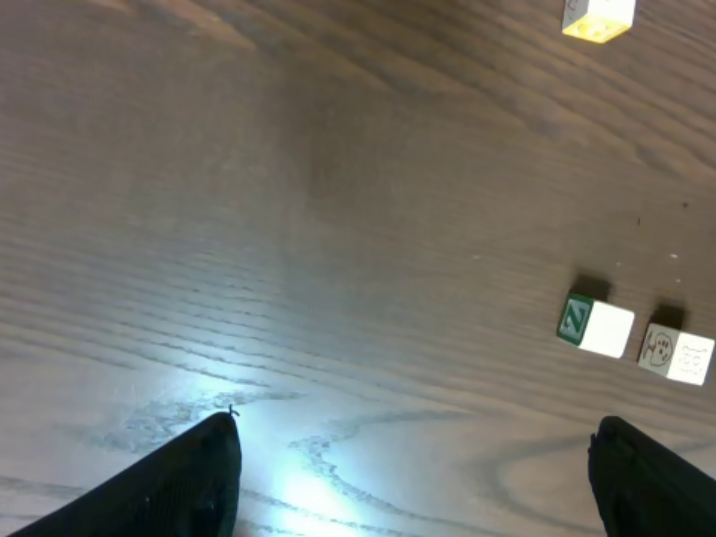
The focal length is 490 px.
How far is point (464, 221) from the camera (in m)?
0.294
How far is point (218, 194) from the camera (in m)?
0.260
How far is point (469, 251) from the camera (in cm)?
29.7
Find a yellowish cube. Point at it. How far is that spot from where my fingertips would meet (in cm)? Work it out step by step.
Where the fingertips would meet: at (412, 441), depth ≈ 9.5 cm
Yellowish cube: at (586, 27), depth ≈ 28.4 cm
Ahead = object depth - fingertip depth = 28.4 - 9.5 = 18.9 cm
Right of the fingertips ≈ 10.1 cm
Down from the fingertips ≈ -17.7 cm
Total distance = √(ahead² + right² + down²) = √(18.9² + 10.1² + (-17.7)²) = 27.8 cm
